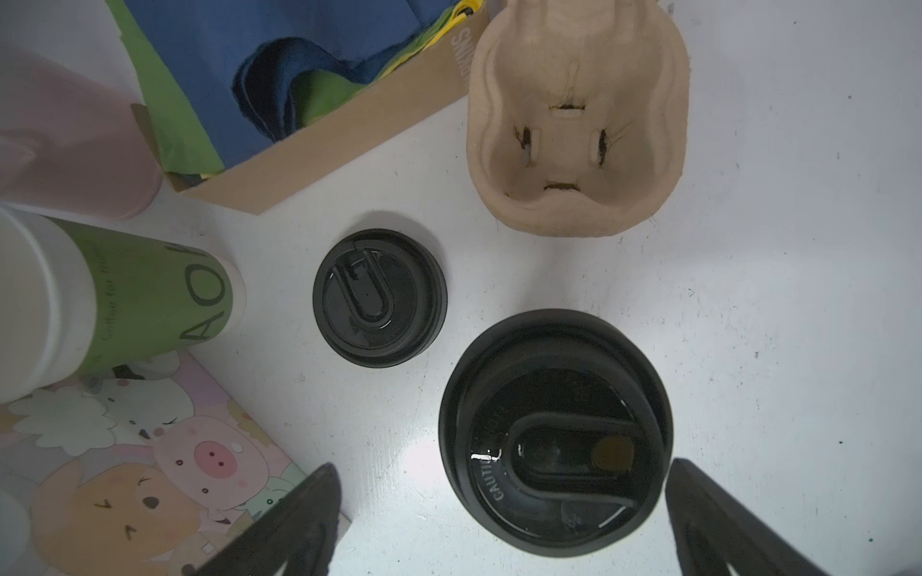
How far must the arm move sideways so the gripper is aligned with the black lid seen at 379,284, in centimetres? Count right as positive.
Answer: -6.7
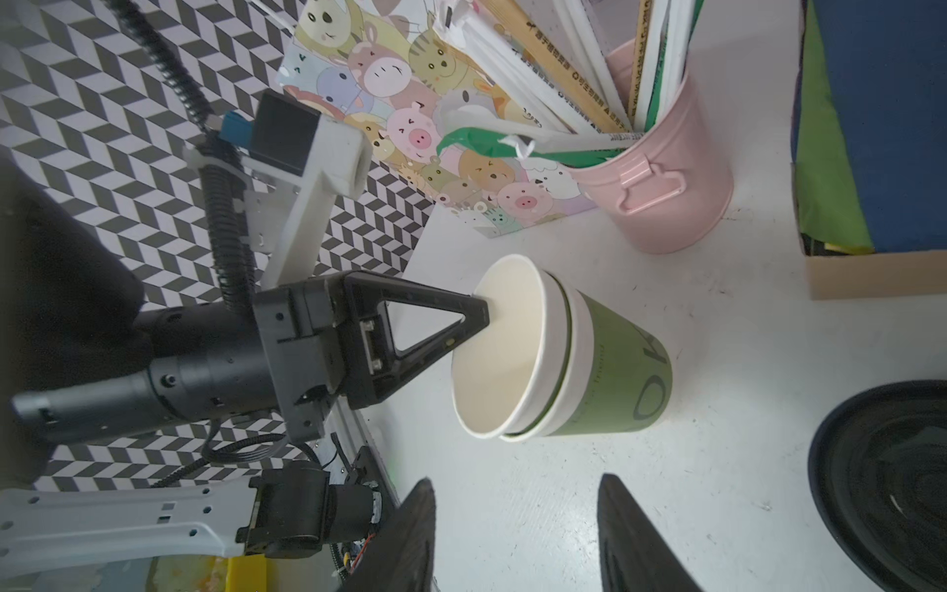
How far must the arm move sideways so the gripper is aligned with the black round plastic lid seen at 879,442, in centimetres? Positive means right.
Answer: 18.0
